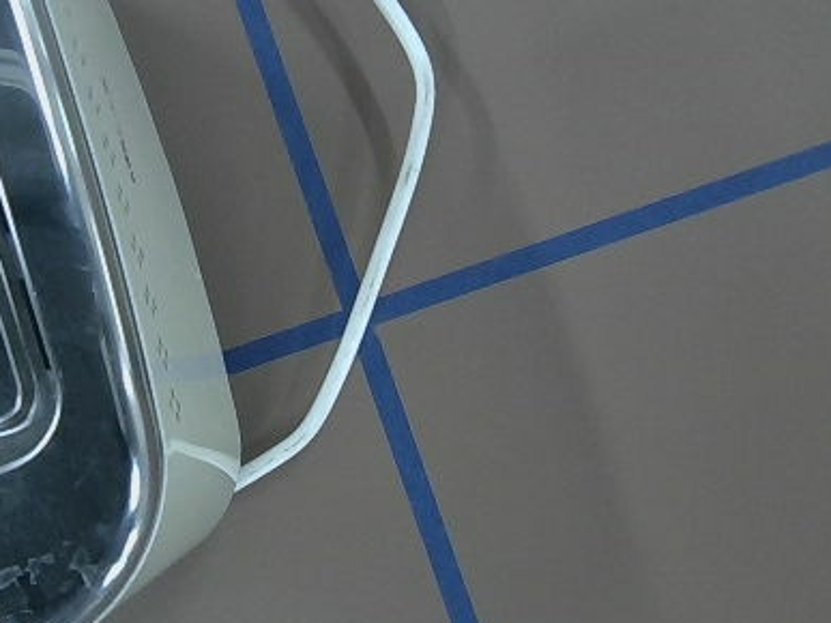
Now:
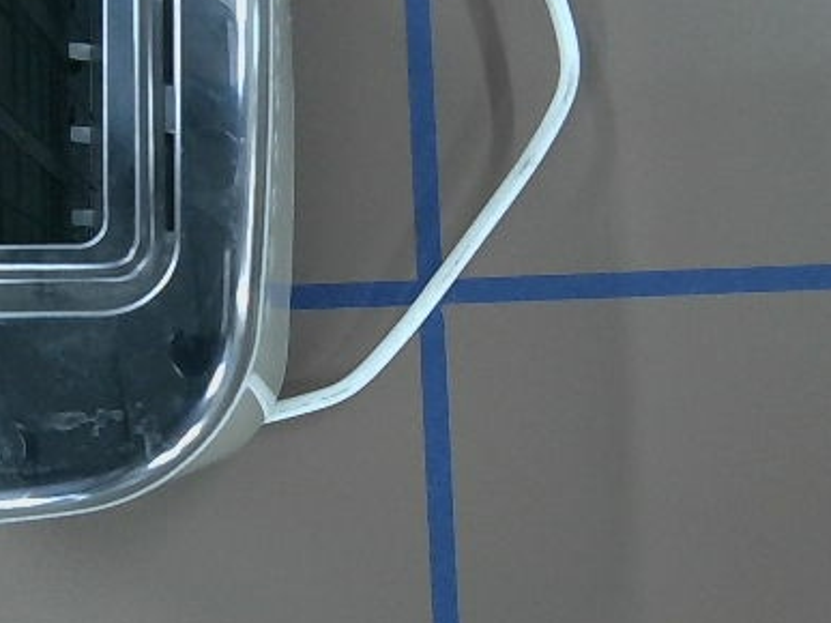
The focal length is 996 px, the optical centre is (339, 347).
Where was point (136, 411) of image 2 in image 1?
[65, 549]
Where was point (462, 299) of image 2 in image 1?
[391, 315]
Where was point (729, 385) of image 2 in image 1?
[667, 321]
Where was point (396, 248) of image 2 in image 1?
[314, 285]
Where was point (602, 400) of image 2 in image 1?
[551, 371]
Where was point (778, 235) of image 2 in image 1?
[671, 164]
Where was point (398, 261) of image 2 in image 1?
[320, 297]
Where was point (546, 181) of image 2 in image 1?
[436, 180]
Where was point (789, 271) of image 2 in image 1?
[692, 196]
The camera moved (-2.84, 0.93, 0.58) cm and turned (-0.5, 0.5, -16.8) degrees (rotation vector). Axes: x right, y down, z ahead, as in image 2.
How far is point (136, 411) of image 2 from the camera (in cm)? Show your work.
Match in image 1: (65, 549)
Lens distortion: small
Without the rotation = (65, 549) rotated by (0.5, -0.5, 16.8) degrees = (11, 451)
Disparity in x = 11 - 136 = -125 px
Pixels from centre = 11 - 339 = -328 px
Depth = (focal length · move right - pixels from centre · move ahead) / disparity = (996 · (-2.84) - (-328) · 0.58) / (-125) = (-2828.64 - (-190.24)) / (-125) = -2638.4 / (-125) = 21.1 cm
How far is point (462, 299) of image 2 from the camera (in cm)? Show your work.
Match in image 1: (391, 315)
Lens distortion: small
Without the rotation = (391, 315) rotated by (0.5, -0.5, 16.8) degrees = (391, 322)
Disparity in x = 391 - 462 = -71 px
Pixels from centre = 391 - 339 = 52 px
Depth = (focal length · move right - pixels from centre · move ahead) / disparity = (996 · (-2.84) - 52 · 0.58) / (-71) = (-2828.64 - 30.16) / (-71) = -2858.8 / (-71) = 40.3 cm
